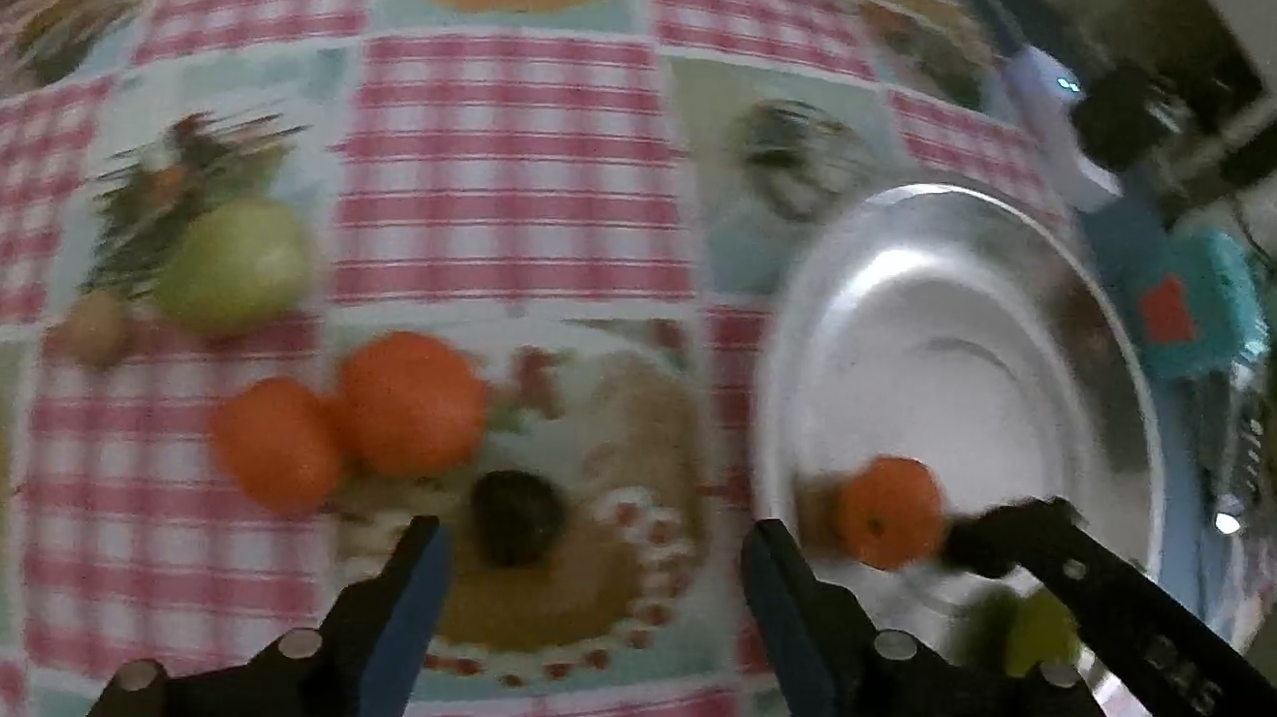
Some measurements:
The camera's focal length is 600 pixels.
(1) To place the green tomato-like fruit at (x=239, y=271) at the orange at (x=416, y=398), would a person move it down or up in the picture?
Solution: down
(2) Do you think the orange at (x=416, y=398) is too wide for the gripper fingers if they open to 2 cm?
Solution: yes
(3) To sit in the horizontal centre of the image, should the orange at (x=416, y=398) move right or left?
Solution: right
